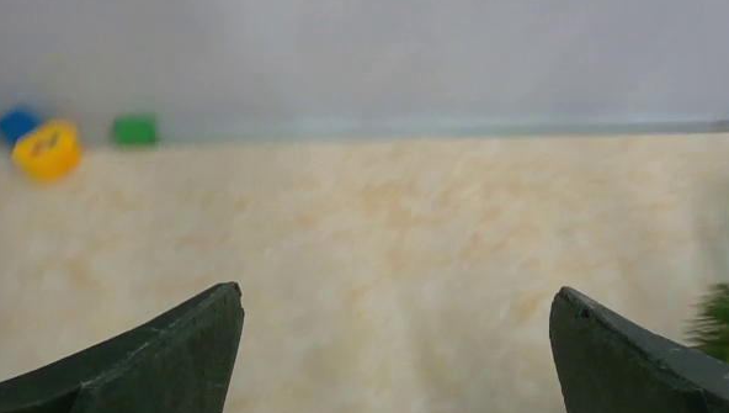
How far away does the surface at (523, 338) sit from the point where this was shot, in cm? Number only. 56.9
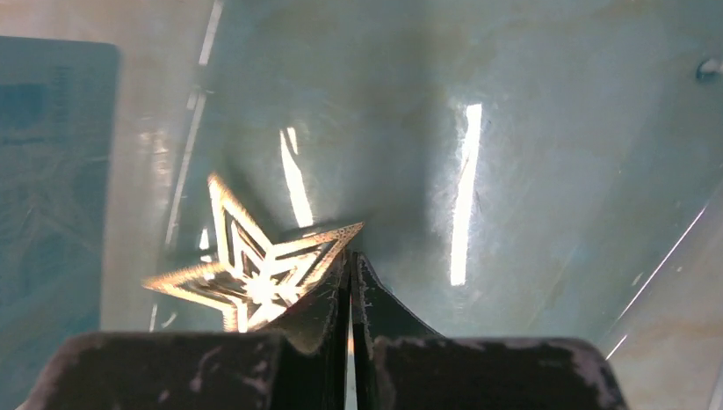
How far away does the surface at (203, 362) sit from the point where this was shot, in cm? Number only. 3.2
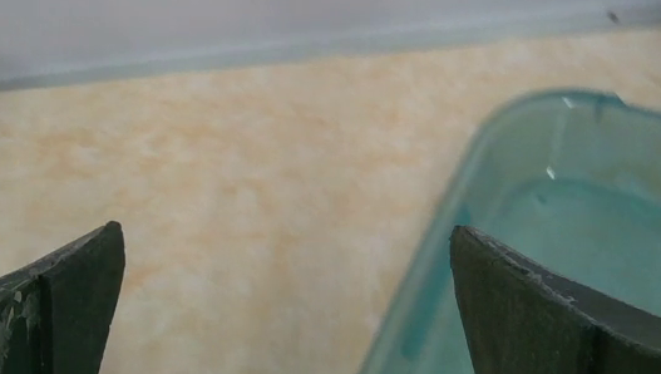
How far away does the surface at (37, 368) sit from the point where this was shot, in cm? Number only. 9.6
